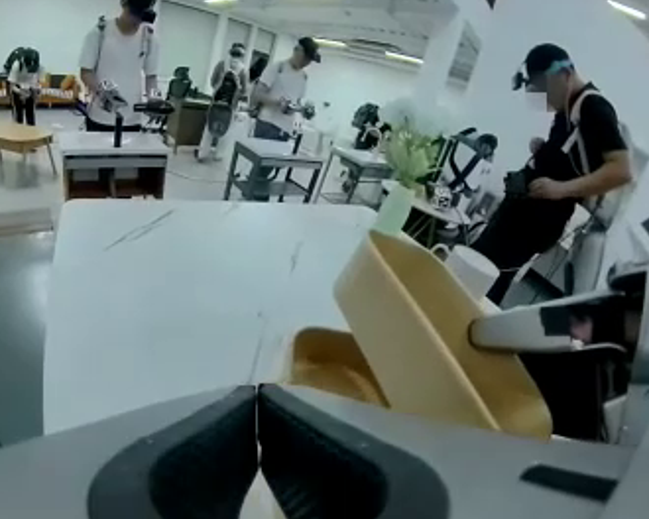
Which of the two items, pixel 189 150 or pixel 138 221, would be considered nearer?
pixel 138 221

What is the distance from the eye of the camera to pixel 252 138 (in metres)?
2.277

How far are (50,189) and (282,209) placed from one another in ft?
8.679

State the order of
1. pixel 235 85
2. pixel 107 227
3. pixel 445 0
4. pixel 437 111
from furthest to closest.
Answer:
pixel 235 85 > pixel 445 0 > pixel 437 111 > pixel 107 227

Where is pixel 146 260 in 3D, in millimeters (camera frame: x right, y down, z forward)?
(-216, 3, 317)

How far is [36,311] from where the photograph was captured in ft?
2.954

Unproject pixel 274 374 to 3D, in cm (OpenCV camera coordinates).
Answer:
(-4.4, 11.0, 26.8)

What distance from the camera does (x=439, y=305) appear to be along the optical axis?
25.1 centimetres

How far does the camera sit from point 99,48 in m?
1.072

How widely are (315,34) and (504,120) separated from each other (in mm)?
3857

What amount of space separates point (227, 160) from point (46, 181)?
240.4cm

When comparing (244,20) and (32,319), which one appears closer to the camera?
(32,319)

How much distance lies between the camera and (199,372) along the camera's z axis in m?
0.234

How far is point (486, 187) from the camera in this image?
3.279 metres

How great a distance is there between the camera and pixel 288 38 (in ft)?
16.951

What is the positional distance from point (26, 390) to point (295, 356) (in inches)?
45.11

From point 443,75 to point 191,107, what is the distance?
10.129ft

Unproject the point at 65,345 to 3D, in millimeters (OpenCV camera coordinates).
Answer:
(-217, 79, 188)

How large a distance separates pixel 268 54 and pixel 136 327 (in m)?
6.700

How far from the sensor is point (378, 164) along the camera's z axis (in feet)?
10.050

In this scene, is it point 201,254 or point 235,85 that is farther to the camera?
point 235,85

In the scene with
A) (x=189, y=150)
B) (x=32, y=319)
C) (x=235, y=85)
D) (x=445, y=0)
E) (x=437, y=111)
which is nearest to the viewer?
(x=437, y=111)

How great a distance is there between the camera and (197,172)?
10.662 ft
